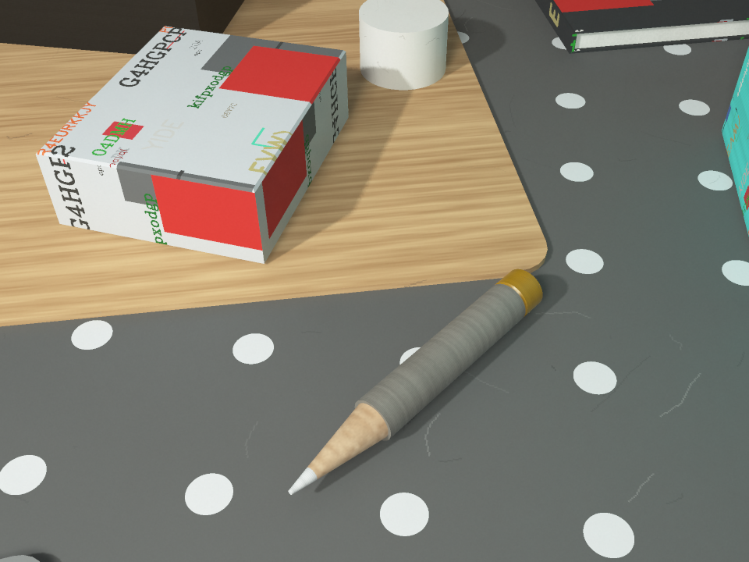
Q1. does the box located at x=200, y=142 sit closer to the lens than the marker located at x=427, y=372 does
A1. no

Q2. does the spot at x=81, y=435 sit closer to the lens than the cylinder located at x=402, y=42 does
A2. yes

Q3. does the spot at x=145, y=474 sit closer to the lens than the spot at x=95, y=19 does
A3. yes

